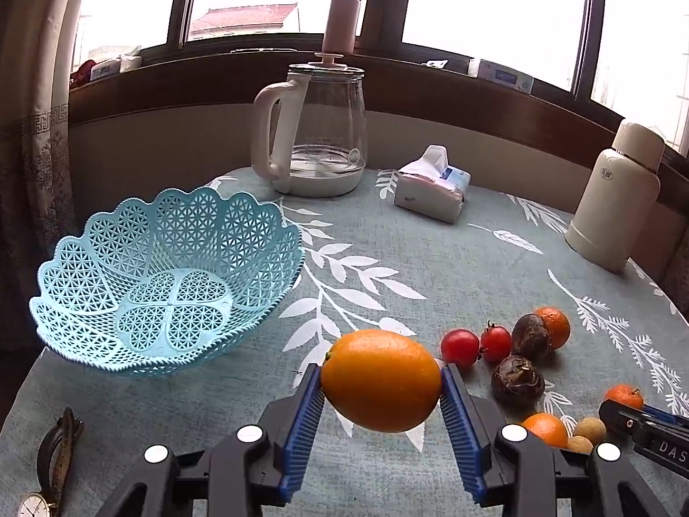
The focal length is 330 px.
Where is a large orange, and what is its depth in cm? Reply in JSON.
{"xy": [381, 377], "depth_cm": 10.4}
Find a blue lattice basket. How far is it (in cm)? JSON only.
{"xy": [161, 284], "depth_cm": 23.2}
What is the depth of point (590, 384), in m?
0.23
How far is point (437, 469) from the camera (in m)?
0.17
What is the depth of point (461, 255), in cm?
36.1
